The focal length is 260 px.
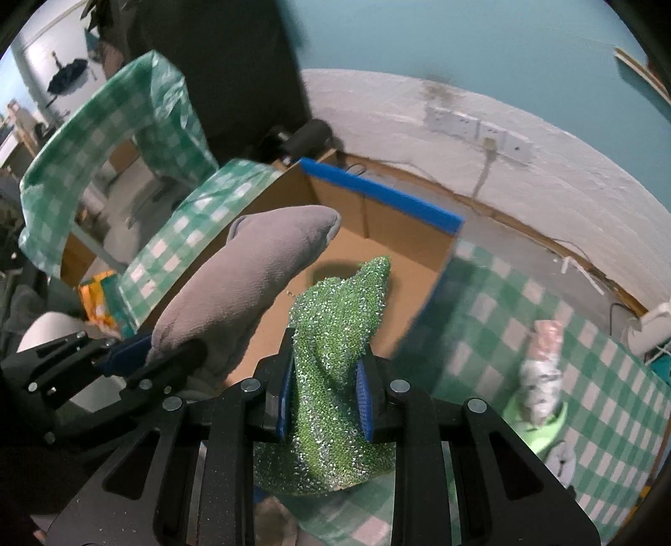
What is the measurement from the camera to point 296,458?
0.257 feet

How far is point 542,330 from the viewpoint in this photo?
0.21m

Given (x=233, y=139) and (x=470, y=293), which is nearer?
(x=470, y=293)

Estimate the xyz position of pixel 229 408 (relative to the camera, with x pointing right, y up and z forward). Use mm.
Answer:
(-29, -42, 68)

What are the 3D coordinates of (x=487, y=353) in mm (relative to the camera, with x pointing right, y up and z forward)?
(187, -94, 245)

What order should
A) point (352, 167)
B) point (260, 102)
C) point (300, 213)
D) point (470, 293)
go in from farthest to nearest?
point (352, 167) > point (260, 102) > point (470, 293) > point (300, 213)

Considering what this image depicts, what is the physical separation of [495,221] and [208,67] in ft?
3.50

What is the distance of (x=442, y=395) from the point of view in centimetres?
23.1

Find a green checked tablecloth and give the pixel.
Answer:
(587,378)

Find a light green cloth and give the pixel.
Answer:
[541,424]

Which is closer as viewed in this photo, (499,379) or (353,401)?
(353,401)

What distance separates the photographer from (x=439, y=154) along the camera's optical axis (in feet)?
2.47

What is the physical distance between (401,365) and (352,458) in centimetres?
21.1

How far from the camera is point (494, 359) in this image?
24.1cm

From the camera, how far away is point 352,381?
0.10 meters

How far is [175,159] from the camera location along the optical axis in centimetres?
54.5

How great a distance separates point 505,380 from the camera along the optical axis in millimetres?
229

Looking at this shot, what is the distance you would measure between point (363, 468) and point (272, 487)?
37 millimetres

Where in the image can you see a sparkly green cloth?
[340, 336]

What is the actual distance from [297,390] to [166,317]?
3.91 inches

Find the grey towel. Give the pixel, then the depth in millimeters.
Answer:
(252, 286), 164 millimeters
